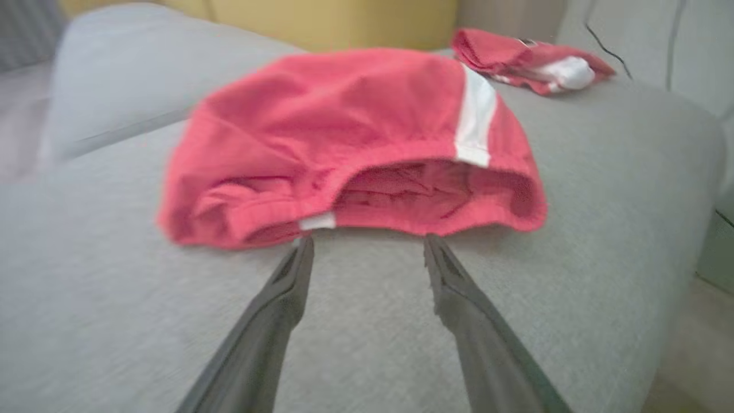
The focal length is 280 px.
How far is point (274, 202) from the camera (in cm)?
15.8
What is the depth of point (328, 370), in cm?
13.1
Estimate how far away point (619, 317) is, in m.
0.17
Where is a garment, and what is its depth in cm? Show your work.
Pixel: (363, 138)
Endpoints: (172, 157), (524, 135)
Size in the image = √((524 − 172)² + (157 − 135)²) = 353 px
Actual size ≈ 21.9 cm
Depth = focal length × actual size / size in the image = 280 × 21.9 / 353 = 17.4 cm
